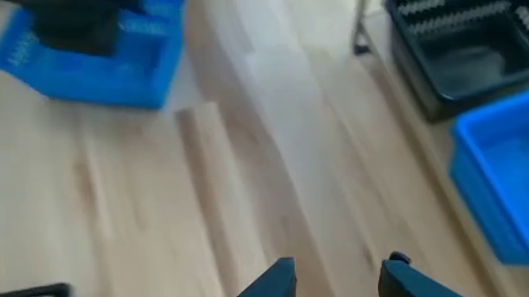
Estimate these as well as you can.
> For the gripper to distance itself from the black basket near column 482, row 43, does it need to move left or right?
left
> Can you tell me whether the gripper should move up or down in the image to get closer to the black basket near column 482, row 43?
up
